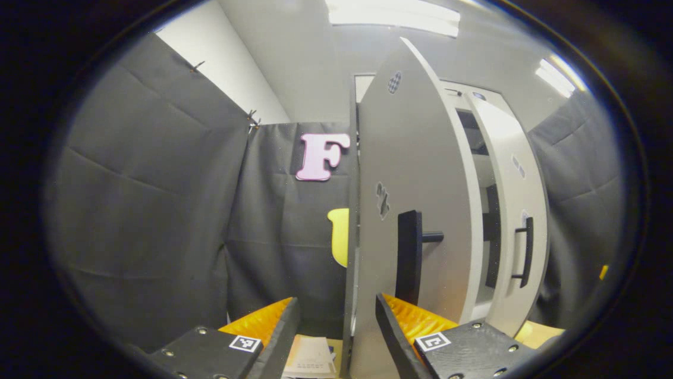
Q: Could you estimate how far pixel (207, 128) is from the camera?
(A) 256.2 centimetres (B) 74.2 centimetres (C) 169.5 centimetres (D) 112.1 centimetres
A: B
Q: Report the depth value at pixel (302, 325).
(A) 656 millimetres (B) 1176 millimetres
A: A
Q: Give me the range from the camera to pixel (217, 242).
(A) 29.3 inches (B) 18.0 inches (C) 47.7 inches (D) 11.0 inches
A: A
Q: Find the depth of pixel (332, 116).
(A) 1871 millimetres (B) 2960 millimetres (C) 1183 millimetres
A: B
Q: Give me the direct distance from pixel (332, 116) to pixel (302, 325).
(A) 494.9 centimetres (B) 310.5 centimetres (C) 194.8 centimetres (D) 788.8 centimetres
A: B
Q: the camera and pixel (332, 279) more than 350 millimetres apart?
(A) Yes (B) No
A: A
